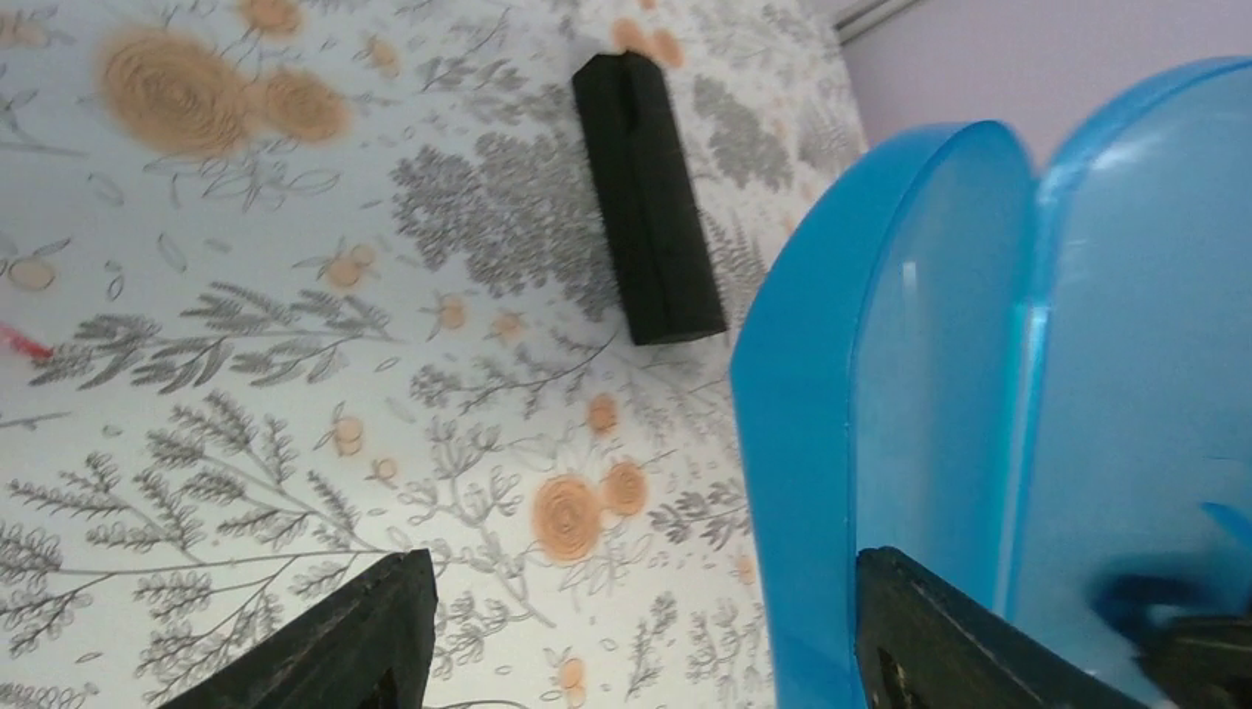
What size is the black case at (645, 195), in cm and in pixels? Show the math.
True size ≈ 16.2 cm
Opposite edges: (611, 54), (680, 340)
Apparent size = √((680 - 611)² + (340 - 54)²) = 294 px
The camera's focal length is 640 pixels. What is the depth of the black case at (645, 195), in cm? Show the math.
Distance from the camera = focal length · true size / apparent size = 640 · 16.2 / 294 = 35.3 cm
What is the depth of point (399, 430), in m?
0.246
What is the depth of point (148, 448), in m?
0.189
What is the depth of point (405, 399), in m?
0.251
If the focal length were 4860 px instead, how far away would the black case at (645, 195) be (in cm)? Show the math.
Distance from the camera = focal length · true size / apparent size = 4860 · 16.2 / 294 = 267.8 cm
